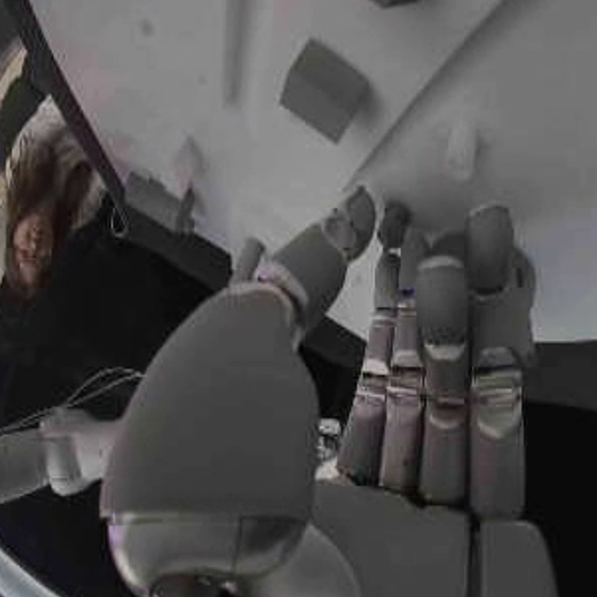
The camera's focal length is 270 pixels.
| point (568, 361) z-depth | 141 millimetres |
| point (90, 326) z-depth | 621 millimetres |
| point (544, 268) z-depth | 99 millimetres |
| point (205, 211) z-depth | 251 millimetres |
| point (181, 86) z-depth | 117 millimetres |
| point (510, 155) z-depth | 73 millimetres |
